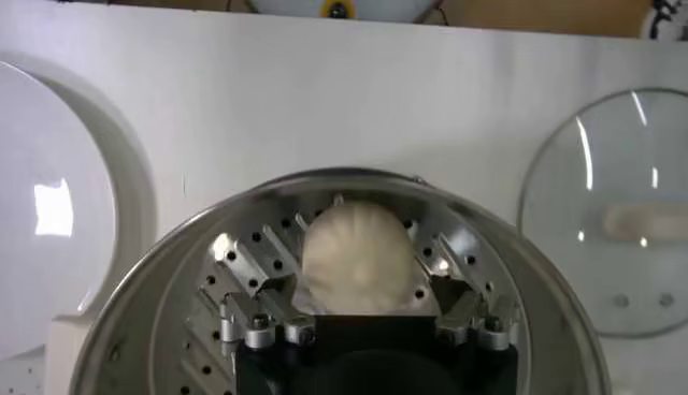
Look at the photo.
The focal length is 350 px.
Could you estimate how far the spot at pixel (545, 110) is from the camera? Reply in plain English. Roughly 0.39 meters from the viewpoint.
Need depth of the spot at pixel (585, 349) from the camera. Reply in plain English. Roughly 0.22 meters.
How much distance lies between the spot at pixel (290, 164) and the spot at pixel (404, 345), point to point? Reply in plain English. About 0.27 meters apart.
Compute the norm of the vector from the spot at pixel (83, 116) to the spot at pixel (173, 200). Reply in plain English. Just about 0.13 meters.
